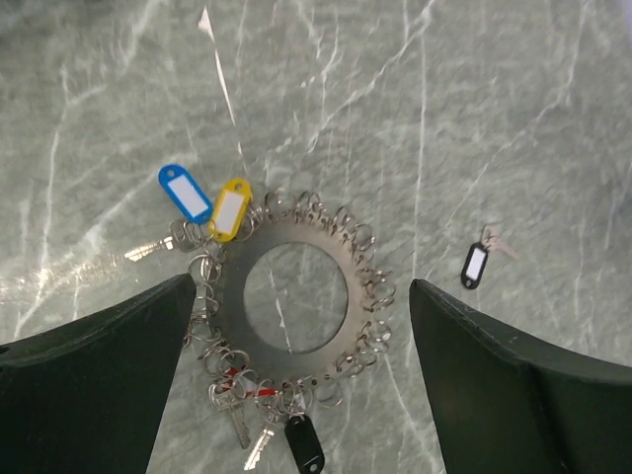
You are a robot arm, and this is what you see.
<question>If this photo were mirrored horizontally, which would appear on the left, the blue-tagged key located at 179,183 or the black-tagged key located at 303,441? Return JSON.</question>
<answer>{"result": "the black-tagged key"}</answer>
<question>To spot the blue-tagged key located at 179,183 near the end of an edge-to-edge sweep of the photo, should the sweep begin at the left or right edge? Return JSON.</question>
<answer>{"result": "right"}</answer>
